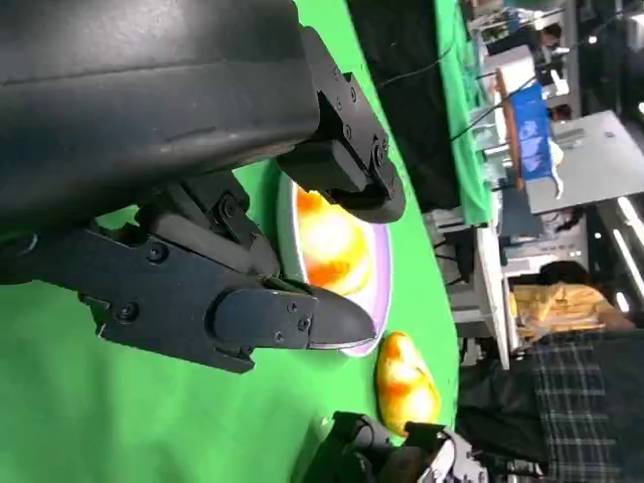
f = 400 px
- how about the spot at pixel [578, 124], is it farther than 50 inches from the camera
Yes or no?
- yes
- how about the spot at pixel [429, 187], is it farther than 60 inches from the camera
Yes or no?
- no
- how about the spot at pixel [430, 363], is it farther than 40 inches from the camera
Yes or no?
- no
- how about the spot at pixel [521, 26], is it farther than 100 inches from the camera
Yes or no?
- yes
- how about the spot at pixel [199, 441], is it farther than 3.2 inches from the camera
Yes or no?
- yes
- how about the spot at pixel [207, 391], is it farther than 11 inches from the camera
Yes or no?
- no
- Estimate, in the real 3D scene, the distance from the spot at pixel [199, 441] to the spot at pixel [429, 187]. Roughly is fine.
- 37 inches
